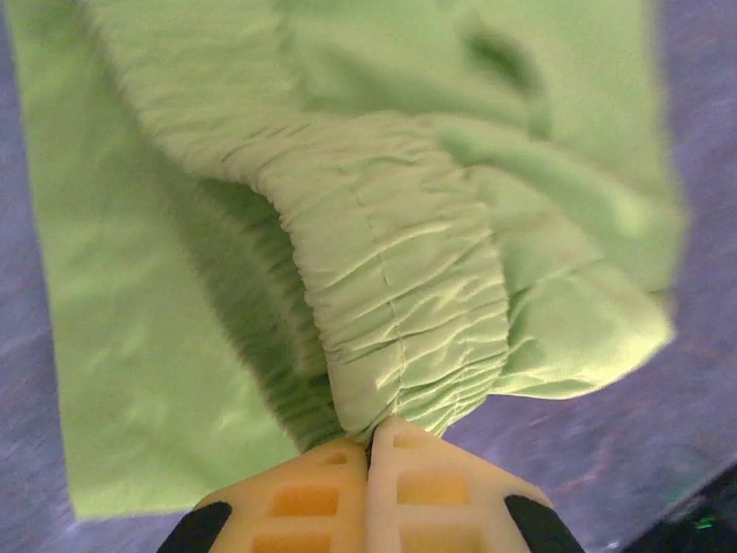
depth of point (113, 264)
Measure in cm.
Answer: approx. 16 centimeters
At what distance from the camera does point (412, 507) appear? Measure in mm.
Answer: approx. 61 millimeters
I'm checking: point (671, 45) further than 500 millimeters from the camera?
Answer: no
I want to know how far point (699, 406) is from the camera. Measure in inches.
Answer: approx. 15 inches
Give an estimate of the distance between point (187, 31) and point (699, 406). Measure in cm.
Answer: approx. 45 centimeters
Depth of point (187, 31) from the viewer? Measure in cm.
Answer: approx. 16 centimeters
